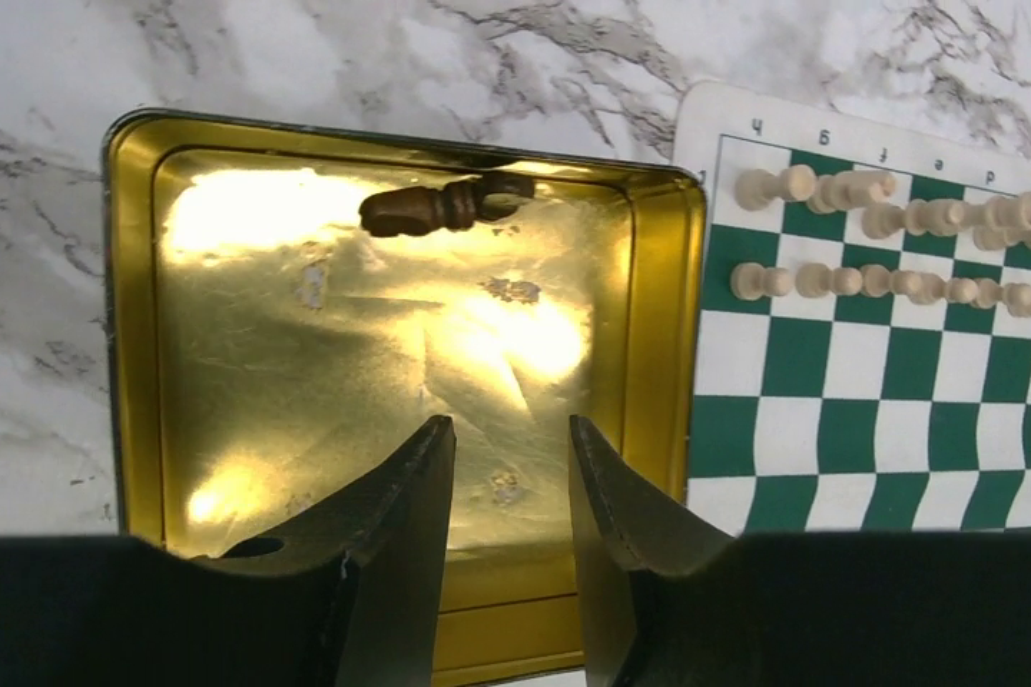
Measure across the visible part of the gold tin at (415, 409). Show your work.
Physical size ≈ 17.4 cm
Endpoints: (113, 377), (684, 439)
Apparent size = sqrt((684 - 113)^2 + (439 - 377)^2) = 574 px
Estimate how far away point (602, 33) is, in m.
0.240
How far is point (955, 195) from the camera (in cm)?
30.9
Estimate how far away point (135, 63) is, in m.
0.191
